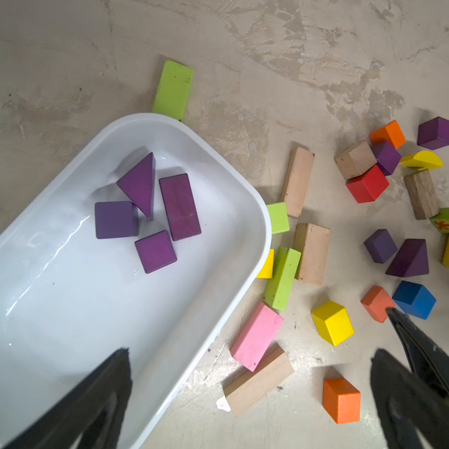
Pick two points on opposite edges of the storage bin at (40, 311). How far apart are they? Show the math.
Real span ≈ 15.9 cm
Opposite edges: (9, 225), (183, 382)
Span in pixels = √((183 - 9)² + (382 - 225)²) = 234 px
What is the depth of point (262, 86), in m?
0.289
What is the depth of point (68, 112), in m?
0.238
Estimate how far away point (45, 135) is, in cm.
23.2
